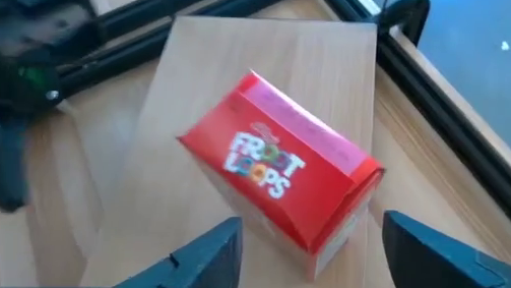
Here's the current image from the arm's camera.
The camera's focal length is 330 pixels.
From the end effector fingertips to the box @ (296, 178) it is 21 millimetres.
